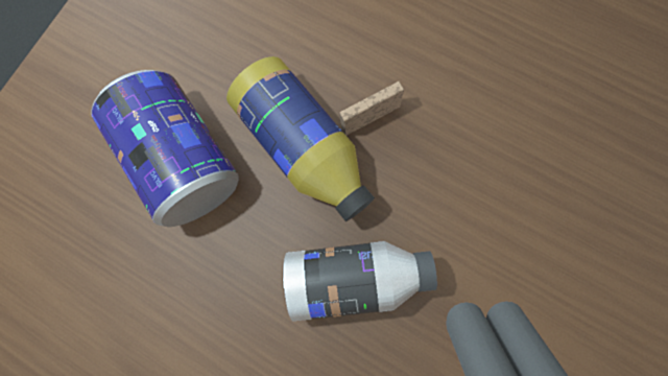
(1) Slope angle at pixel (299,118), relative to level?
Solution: 12°
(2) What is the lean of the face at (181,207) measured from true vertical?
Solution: 0°
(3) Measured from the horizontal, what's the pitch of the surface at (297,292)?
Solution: 11°
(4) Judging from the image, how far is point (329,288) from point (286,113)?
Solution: 136 mm
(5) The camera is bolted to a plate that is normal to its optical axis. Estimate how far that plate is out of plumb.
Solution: 79°
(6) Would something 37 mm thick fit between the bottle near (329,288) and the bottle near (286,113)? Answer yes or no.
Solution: No
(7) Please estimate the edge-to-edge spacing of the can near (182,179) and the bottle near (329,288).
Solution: 71 mm
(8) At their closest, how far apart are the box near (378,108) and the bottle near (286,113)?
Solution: 5 mm
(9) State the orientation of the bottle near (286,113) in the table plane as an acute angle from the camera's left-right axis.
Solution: 51°
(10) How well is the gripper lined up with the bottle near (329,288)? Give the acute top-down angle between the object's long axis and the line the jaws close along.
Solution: 5°
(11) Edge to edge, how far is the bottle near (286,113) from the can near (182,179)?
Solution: 25 mm
